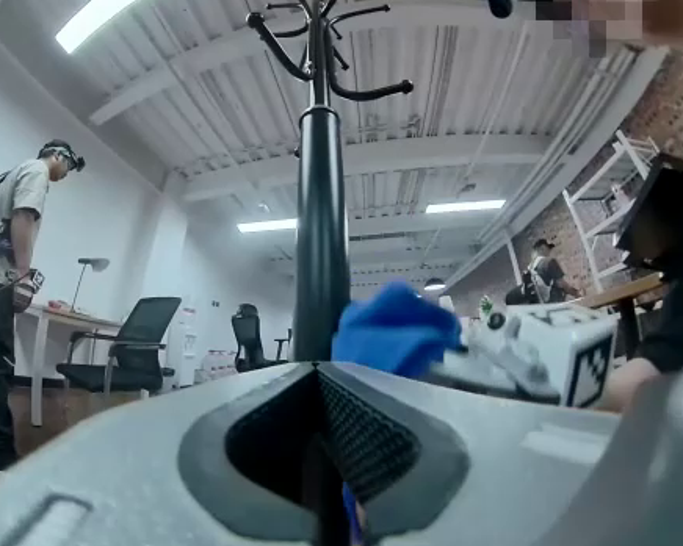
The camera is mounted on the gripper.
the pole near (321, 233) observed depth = 0.20 metres
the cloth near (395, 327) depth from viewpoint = 0.13 metres
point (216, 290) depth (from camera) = 4.11 metres
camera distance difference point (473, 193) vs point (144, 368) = 2.61 metres
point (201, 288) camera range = 3.66 metres
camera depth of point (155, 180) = 2.53 metres
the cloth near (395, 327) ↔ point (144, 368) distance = 1.73 metres
